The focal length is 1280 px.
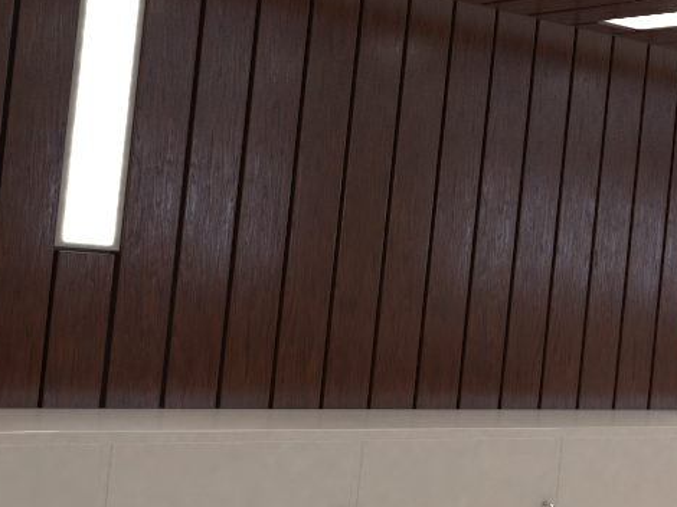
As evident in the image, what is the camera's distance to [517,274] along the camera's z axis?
214 inches

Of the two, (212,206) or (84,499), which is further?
(212,206)

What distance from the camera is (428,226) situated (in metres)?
5.18

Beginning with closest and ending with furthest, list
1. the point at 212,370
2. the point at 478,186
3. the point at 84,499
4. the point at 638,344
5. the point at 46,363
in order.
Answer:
the point at 84,499, the point at 46,363, the point at 212,370, the point at 478,186, the point at 638,344

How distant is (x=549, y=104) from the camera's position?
215 inches

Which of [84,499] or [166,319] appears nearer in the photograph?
[84,499]

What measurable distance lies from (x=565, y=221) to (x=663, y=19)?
125 centimetres

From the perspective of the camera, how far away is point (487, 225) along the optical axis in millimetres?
5333

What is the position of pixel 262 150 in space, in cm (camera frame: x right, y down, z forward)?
(-28, -38, 477)

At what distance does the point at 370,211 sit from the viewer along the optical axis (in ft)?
16.5

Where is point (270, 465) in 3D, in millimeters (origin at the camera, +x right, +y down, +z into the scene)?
(-231, 723, 4415)

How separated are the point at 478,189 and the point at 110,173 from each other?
1.61 meters

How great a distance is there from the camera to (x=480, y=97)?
526 centimetres

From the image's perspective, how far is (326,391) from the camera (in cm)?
499

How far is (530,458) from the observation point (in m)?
5.01

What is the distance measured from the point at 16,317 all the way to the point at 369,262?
1.39 meters

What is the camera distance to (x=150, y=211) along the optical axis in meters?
4.57

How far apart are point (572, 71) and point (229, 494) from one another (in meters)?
2.42

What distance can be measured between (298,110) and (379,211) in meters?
0.52

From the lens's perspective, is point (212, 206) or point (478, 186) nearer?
point (212, 206)

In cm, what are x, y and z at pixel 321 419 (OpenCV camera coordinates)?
(-6, 61, 473)

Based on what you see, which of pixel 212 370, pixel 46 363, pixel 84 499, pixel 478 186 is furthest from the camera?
pixel 478 186

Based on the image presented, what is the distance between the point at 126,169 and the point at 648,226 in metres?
2.53
